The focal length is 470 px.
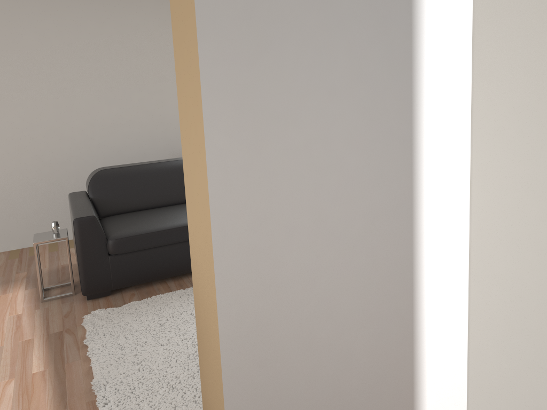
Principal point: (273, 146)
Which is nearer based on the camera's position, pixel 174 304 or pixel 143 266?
pixel 174 304

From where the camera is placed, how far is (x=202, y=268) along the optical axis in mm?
1384

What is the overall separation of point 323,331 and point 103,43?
164 inches

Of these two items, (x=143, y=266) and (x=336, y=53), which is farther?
(x=143, y=266)

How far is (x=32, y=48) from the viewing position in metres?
4.53

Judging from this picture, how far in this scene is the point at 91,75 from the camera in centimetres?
478

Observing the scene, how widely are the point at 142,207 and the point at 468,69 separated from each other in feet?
10.5

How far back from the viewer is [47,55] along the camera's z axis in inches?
181

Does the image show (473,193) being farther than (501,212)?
Yes

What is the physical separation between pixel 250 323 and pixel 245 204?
350 mm

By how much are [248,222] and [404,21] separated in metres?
0.78

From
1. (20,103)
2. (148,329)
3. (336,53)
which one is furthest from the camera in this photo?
(20,103)

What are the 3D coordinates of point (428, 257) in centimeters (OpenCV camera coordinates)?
(53, 38, 161)

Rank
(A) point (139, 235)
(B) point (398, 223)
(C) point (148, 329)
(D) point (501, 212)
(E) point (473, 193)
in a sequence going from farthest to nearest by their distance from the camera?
(A) point (139, 235) → (C) point (148, 329) → (B) point (398, 223) → (E) point (473, 193) → (D) point (501, 212)

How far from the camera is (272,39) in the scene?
127 cm

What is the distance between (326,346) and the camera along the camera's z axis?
4.82ft

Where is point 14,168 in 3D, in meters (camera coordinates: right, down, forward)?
(-2.53, 0.22, 4.59)

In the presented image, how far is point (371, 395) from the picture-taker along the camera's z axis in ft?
5.17

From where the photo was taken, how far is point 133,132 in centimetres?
503

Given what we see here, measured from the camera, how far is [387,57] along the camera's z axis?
1.44m

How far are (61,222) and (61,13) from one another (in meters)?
2.11

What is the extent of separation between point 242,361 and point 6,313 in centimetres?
278

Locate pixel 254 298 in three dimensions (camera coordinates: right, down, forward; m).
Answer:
(-0.05, 0.43, 1.34)
